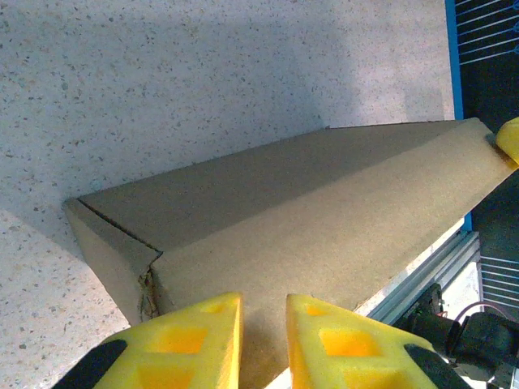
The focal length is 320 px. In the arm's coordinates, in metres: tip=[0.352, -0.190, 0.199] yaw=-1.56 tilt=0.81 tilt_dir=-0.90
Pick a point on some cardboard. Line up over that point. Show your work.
Cardboard: at (323, 214)
Spot straight below the gripper: (247, 302)
Error right in the picture ≈ 0.049 m
Error up in the picture ≈ 0.025 m
Picture right, in the arm's axes = (cos(yaw), sin(yaw)) = (cos(-1.56), sin(-1.56)) = (0.011, -1.000)
Picture up, in the arm's axes = (-sin(yaw), cos(yaw)) = (1.000, 0.011)
Move = error right × picture right + error up × picture up = 0.049 × (0.011, -1.000) + 0.025 × (1.000, 0.011) = (0.026, -0.049) m
Target = tip + move = (0.352, -0.190) + (0.026, -0.049) = (0.378, -0.239) m
Length of the move = √(0.026² + (-0.049)²) = 0.055 m
Lined up before the move (within 0.02 m)? 0.055 ≥ 0.02, so no
